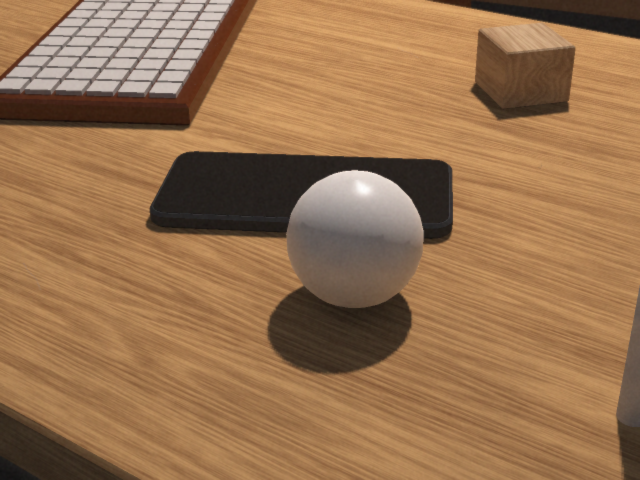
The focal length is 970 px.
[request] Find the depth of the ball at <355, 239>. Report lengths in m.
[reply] 0.375
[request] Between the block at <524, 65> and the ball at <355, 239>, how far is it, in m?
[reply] 0.247
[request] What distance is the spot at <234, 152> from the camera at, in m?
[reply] 0.522
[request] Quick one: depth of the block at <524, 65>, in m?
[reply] 0.573
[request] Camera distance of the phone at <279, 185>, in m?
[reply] 0.488
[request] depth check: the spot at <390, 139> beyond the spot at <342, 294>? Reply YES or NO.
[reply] YES.
